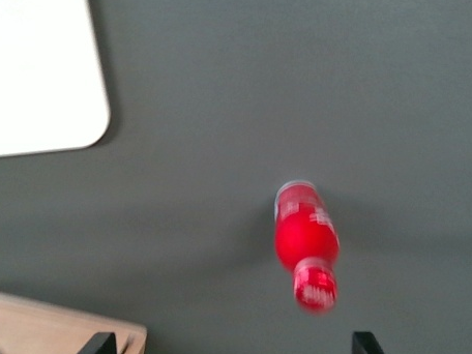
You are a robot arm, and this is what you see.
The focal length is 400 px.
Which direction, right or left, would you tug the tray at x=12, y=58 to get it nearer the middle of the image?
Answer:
right
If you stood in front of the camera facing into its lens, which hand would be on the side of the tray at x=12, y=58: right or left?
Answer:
right
